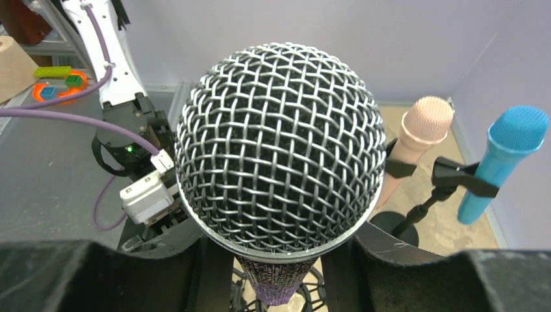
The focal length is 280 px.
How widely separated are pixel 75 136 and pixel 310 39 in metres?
0.661

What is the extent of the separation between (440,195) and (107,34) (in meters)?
0.556

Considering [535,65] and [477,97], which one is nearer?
[535,65]

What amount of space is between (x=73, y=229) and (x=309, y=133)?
28.01 inches

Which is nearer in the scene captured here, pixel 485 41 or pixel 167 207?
pixel 167 207

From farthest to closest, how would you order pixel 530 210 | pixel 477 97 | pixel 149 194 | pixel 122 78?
1. pixel 477 97
2. pixel 530 210
3. pixel 122 78
4. pixel 149 194

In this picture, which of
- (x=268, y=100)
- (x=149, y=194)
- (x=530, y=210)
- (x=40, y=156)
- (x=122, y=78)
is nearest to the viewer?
(x=268, y=100)

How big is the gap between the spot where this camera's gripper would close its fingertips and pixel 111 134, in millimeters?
258

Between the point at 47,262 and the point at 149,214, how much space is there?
26.8 centimetres

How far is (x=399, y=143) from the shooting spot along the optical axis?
0.344 meters

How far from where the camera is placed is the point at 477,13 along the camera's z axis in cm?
65.1

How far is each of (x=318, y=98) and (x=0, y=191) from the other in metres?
0.868

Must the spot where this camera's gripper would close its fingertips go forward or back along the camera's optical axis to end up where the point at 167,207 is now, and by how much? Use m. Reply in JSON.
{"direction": "forward", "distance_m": 0.151}

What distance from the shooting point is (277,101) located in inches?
2.73

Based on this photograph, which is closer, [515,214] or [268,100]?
[268,100]

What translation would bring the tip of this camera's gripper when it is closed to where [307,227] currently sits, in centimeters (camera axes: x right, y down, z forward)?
(0.9, -0.9, -7.5)

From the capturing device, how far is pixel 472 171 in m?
0.381

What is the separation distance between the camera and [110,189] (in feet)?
2.135

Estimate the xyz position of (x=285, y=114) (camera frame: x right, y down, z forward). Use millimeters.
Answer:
(1, -11, 69)

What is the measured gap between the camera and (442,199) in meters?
0.435

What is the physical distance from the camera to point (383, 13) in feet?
2.159

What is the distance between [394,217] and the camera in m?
0.621

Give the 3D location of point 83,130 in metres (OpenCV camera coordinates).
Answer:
(-0.523, -0.077, 0.740)

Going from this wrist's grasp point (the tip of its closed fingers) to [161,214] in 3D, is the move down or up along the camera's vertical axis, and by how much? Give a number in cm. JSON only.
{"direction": "down", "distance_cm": 3.3}

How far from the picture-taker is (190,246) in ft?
0.257

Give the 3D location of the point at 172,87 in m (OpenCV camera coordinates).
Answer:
(-0.325, -0.217, 0.843)

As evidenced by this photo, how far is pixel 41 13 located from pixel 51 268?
4.476 feet
